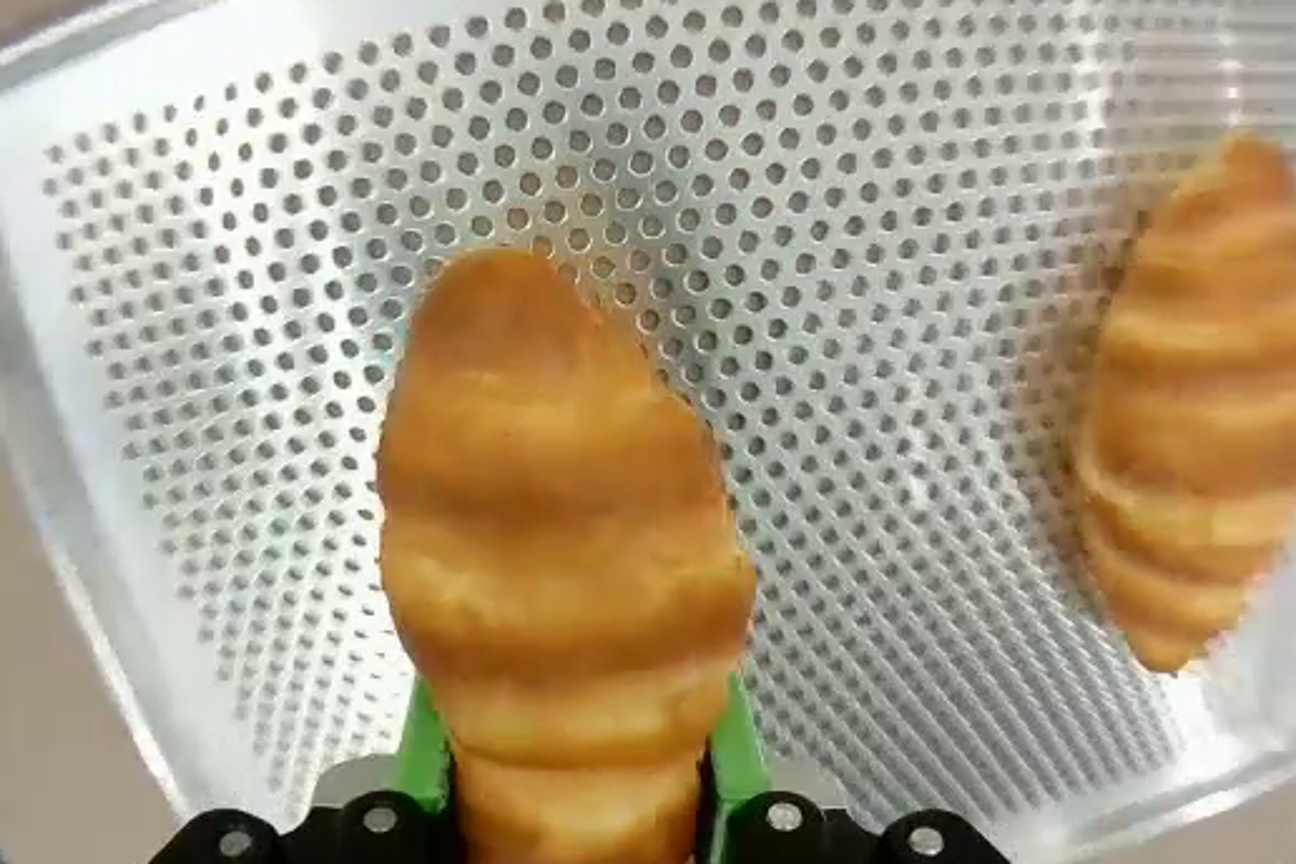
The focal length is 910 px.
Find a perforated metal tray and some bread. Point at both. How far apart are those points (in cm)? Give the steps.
Perforated metal tray: pixel (845, 109), depth ≈ 18.3 cm
Bread: pixel (566, 573), depth ≈ 10.5 cm
Difference across the image ≈ 10.7 cm
Depth difference = 18.3 - 10.5 = 7.8 cm
Straight-line distance = sqrt(difference across the image^2 + depth difference^2) = sqrt(10.7^2 + 7.8^2) = 13.2 cm
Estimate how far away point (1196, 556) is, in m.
0.18
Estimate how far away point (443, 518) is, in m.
0.11
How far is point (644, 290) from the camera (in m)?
0.20
